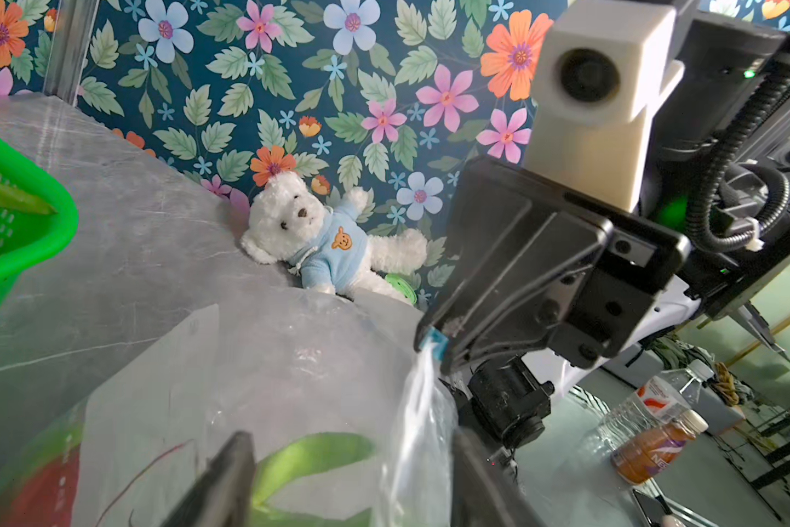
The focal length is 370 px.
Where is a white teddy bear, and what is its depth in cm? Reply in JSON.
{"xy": [304, 233], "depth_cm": 55.6}
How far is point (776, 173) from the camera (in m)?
0.23
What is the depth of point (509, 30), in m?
0.58
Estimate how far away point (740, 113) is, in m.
0.18
